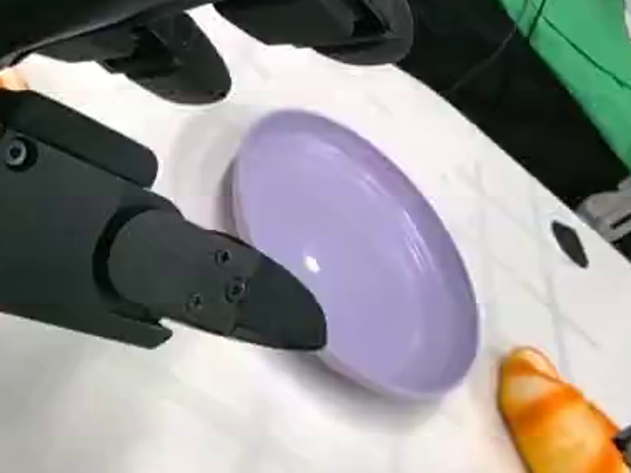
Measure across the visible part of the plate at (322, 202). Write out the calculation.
Physical size: about 19.5 cm
Opposite edges: (266, 117), (449, 389)
Apparent size = sqrt((449 - 266)^2 + (389 - 117)^2) = 328 px
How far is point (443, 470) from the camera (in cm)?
36.3
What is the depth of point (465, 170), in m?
0.643
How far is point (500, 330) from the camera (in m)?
0.499
